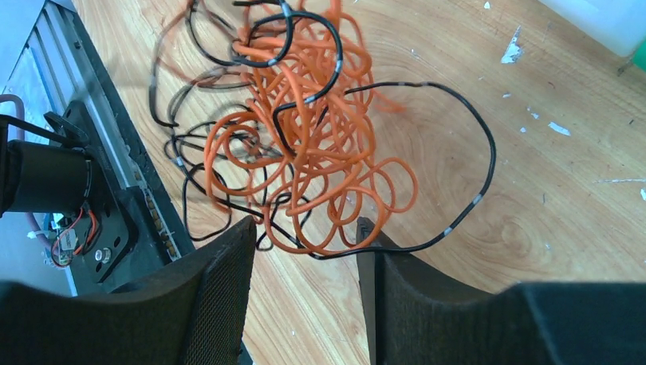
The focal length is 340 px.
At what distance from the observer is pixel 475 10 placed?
6.71 inches

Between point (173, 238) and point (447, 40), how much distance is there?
24.6cm

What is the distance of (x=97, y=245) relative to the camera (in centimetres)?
31.2

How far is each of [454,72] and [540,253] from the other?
0.093 m

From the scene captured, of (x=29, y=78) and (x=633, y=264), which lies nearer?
(x=633, y=264)

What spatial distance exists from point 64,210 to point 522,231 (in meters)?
0.366

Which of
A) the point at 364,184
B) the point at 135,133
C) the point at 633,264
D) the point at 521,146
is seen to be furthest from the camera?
the point at 135,133

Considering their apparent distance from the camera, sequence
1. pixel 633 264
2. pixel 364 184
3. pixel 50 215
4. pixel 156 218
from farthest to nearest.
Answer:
pixel 50 215, pixel 156 218, pixel 364 184, pixel 633 264

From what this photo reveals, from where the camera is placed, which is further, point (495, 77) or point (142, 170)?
point (142, 170)

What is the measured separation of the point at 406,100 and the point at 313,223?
88 mm

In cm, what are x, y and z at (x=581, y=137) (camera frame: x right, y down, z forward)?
(10.8, -1.9, 14.2)

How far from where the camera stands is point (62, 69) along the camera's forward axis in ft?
1.367

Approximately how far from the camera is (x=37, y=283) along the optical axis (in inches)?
14.79

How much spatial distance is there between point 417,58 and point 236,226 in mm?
130

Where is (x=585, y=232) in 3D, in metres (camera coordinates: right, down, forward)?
(0.106, 0.020, 0.138)

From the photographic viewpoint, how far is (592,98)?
14.2 centimetres

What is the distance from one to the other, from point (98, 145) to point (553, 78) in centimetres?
37.9

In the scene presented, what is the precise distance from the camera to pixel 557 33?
0.151m

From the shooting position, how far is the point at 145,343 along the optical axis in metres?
0.055

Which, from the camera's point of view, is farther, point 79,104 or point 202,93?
point 79,104

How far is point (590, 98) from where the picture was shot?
142 mm

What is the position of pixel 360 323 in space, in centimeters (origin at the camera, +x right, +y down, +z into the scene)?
(2.0, 7.6, 18.3)

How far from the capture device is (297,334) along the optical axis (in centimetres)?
20.2
